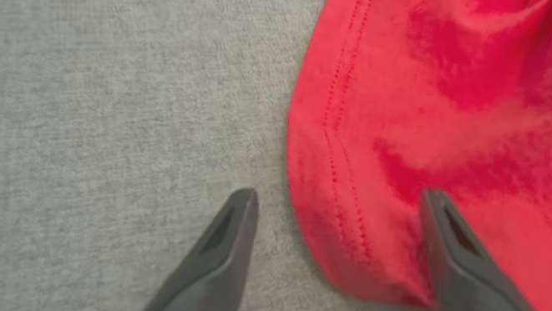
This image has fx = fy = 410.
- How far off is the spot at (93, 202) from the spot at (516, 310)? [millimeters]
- ~99 millimeters.
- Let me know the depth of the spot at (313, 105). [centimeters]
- ~13.1 centimeters.
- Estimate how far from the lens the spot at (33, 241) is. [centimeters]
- ~10.1 centimeters.
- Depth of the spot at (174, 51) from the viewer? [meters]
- ~0.136 meters.
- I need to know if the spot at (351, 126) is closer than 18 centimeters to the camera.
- Yes.
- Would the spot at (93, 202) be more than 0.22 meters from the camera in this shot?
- No.
